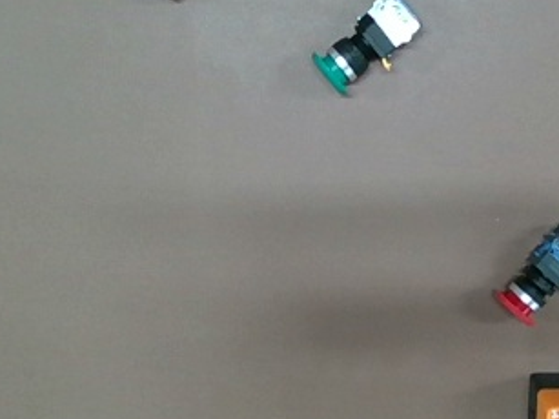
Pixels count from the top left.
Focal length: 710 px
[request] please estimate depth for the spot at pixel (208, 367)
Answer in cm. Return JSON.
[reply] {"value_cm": 59.0}
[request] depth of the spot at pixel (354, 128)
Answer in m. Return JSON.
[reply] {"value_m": 0.538}
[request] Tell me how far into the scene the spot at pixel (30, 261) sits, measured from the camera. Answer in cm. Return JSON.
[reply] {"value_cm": 59.4}
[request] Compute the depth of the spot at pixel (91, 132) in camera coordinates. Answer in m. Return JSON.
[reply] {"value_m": 0.567}
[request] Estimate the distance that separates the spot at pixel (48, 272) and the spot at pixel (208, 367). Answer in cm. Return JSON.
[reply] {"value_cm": 14.9}
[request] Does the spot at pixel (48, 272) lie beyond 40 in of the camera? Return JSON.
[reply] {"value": false}
